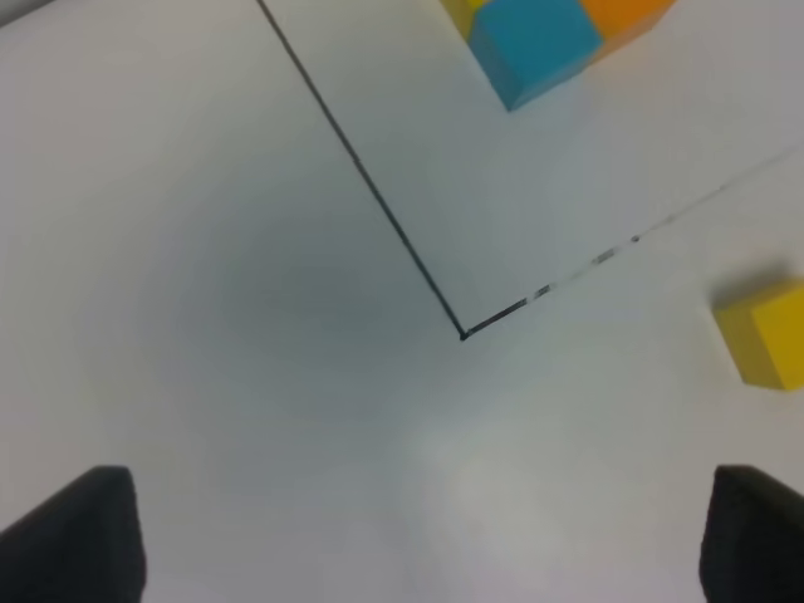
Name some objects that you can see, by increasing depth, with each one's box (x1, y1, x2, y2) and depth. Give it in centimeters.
yellow cube: [715, 280, 804, 391], 33.7 cm
blue cube: [469, 0, 604, 111], 33.7 cm

